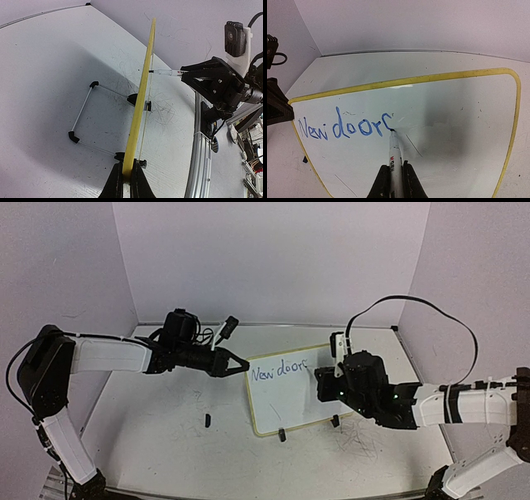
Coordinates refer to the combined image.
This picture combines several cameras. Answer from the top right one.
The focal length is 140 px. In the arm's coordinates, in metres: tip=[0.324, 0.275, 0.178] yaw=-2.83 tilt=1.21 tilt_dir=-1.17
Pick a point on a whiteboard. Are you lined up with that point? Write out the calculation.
Whiteboard: pixel (460, 123)
Where the gripper would land if lowered vertically: (417, 192)
Error right in the image ≈ 0.058 m
Error up in the image ≈ 0.043 m
Image right, in the arm's axes = (cos(yaw), sin(yaw)) = (cos(-2.83), sin(-2.83)) = (-0.952, -0.307)
Image up, in the arm's axes = (-sin(yaw), cos(yaw)) = (0.307, -0.952)
Move = error right · image right + error up · image up = 0.058 · (-0.952, -0.307) + 0.043 · (0.307, -0.952) = (-0.042, -0.059) m
New position = tip + move = (0.324, 0.275) + (-0.042, -0.059) = (0.282, 0.216) m
Length of the move = √((-0.042)² + (-0.059)²) = 0.072 m
Lined up (within 0.02 m)? 0.072 ≥ 0.02, so no
